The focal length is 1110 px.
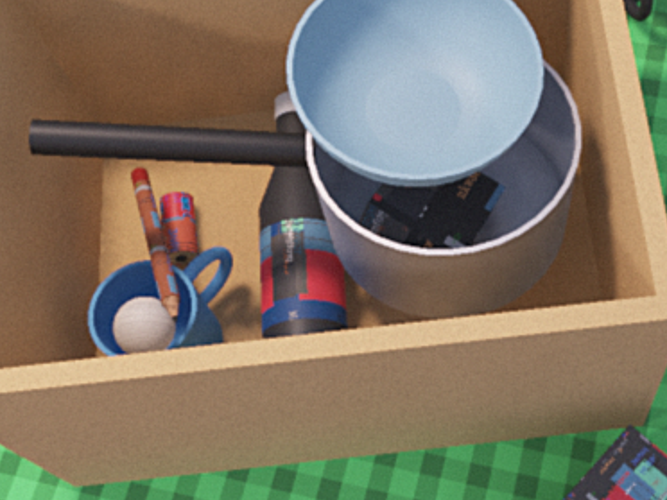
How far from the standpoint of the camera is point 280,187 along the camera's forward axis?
2.630 ft

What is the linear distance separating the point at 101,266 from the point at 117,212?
4.6 cm

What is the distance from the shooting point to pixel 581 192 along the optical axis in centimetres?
82.6

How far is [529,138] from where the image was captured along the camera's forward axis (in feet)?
2.54

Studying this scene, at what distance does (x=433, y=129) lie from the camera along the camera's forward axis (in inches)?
27.46

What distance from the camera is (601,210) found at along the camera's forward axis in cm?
73.7

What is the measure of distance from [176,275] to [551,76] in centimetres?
28.9

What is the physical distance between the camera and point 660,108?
0.85 m

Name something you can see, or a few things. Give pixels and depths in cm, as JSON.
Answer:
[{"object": "box", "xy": [433, 212], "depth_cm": 70.2}, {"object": "bowl", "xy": [415, 72], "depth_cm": 71.5}]

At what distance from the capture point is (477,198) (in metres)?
0.72

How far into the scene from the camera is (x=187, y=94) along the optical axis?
0.87m

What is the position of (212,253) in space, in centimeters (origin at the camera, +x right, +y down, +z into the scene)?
(-8.4, 0.2, 78.1)

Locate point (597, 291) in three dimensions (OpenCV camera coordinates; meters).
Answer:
(0.192, 0.030, 0.793)
